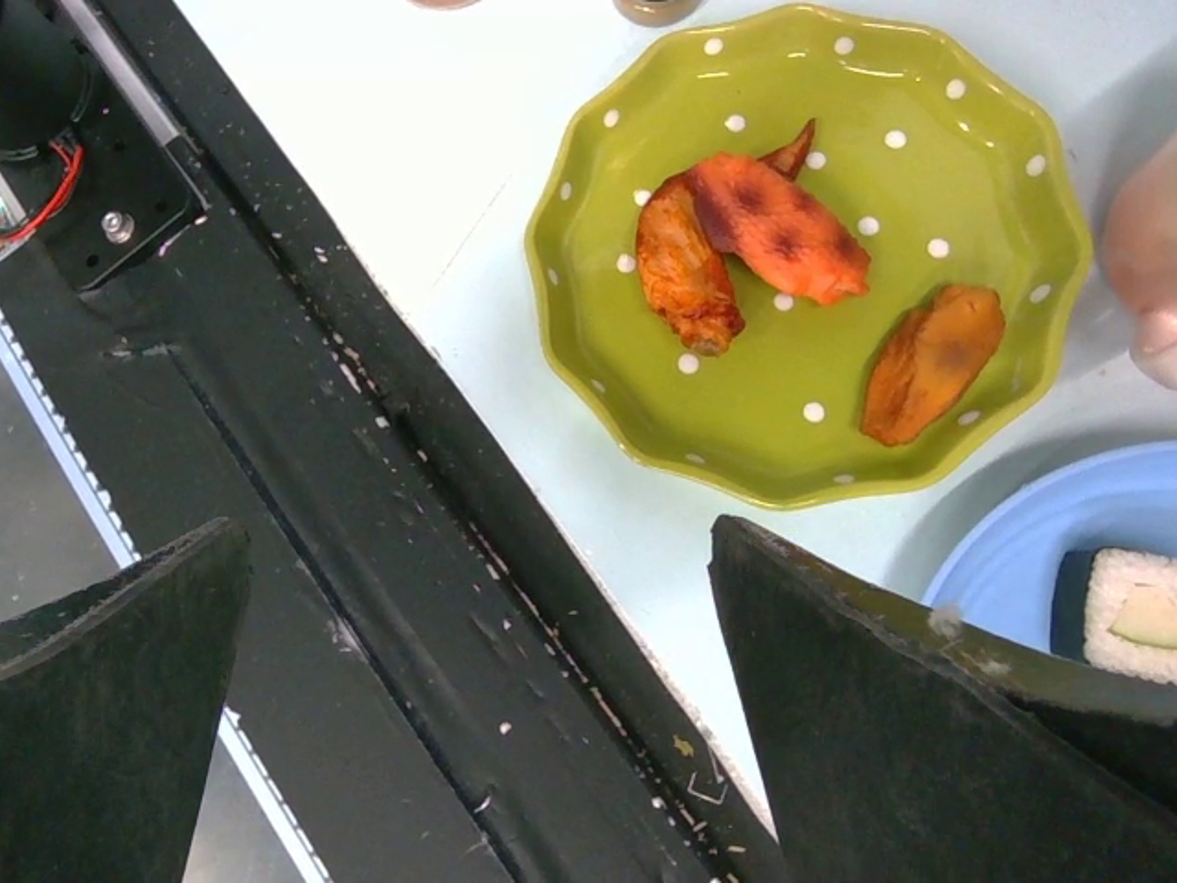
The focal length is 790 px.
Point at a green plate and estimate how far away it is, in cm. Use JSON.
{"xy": [937, 164], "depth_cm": 29.8}
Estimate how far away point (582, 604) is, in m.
0.306
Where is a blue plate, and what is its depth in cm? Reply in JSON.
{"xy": [1154, 497], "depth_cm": 26.5}
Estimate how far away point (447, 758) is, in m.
0.298
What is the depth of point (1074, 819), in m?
0.059
